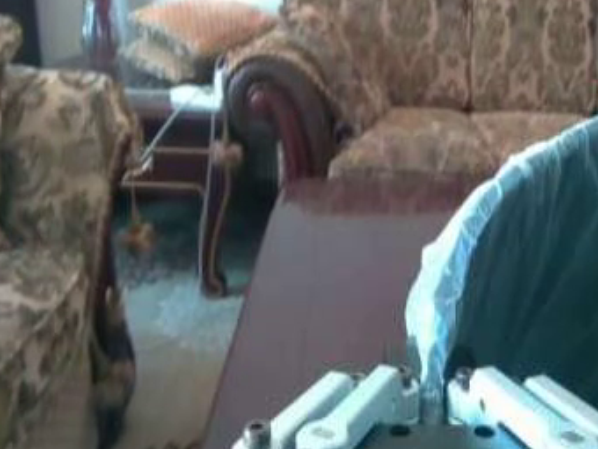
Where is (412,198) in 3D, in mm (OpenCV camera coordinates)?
(266, -48, 1312)

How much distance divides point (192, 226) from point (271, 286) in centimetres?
150.1

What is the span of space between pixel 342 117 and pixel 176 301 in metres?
0.76

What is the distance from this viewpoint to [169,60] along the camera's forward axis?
223.1cm

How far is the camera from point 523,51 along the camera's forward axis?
88.25 inches

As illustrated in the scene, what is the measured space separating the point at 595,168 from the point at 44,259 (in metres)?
1.21

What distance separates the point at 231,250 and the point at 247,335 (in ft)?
4.52

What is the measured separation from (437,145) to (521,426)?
1.76 m

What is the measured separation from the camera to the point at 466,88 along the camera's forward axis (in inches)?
90.41

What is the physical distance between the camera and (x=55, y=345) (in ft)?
3.73

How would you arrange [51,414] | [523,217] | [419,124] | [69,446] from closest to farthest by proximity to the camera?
[523,217] < [51,414] < [69,446] < [419,124]

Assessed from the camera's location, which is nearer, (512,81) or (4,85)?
(4,85)

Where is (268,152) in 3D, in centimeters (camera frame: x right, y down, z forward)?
(-9.4, -18.3, 192.1)

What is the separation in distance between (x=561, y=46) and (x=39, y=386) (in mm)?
2057

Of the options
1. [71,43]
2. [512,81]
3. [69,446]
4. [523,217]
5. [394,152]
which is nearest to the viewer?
[523,217]

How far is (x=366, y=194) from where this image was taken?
1.33 metres

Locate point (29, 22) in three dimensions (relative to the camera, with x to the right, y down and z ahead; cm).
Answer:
(-115.4, -66.9, 267.7)

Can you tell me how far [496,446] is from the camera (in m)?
0.14

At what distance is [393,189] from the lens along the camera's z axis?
1.36m

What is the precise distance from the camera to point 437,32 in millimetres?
2274

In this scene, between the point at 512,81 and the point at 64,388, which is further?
the point at 512,81

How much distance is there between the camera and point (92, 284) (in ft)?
4.41

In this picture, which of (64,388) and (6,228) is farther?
(6,228)
